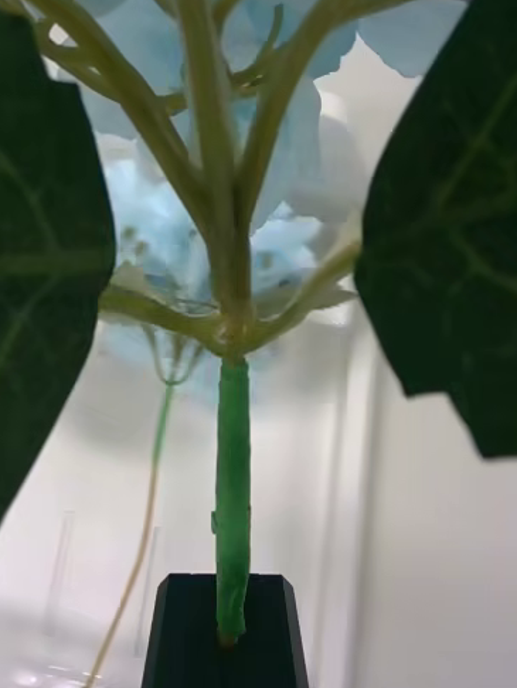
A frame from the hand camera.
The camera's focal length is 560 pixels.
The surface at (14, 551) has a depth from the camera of 14 inches.
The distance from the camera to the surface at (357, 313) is 14 inches.
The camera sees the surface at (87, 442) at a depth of 15 inches.
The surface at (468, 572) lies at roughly 13 inches from the camera.
